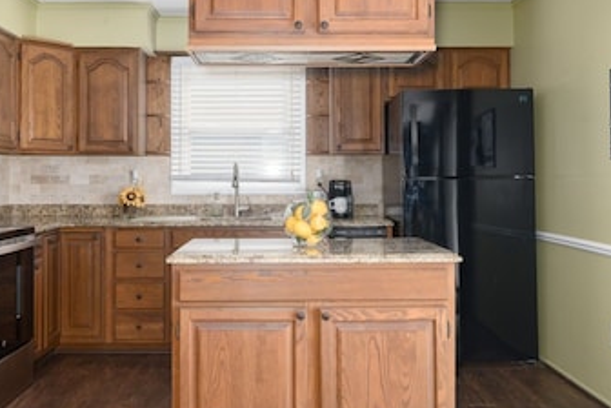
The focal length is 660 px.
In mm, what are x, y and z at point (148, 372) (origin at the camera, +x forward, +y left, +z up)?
(4082, 976, -1036)

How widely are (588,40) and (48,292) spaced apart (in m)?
3.56

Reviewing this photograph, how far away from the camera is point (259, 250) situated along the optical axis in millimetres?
2634

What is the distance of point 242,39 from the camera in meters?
2.84

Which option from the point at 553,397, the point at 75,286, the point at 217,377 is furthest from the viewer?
the point at 75,286

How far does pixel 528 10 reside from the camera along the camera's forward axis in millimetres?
4471

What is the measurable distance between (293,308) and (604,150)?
1.95 meters

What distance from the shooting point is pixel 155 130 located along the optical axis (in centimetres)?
496

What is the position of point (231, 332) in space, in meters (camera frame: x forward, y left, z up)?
(2.52, 0.28, -0.49)

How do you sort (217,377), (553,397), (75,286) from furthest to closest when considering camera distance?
(75,286)
(553,397)
(217,377)

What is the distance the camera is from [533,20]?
4.39 metres

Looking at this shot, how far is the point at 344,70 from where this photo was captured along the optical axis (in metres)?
4.81

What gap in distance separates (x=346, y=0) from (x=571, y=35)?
1.66m

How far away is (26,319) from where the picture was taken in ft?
12.3

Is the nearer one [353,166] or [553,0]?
[553,0]

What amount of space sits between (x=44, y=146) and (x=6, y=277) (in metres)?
1.34

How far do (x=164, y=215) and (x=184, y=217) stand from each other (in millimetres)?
263

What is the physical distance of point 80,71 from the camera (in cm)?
464

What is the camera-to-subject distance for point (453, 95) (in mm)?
4150

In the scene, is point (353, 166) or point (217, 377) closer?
point (217, 377)

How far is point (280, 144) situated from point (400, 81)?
103cm

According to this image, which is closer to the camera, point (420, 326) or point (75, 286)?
point (420, 326)

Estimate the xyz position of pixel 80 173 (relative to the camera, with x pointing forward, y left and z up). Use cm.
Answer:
(500, 173, 23)
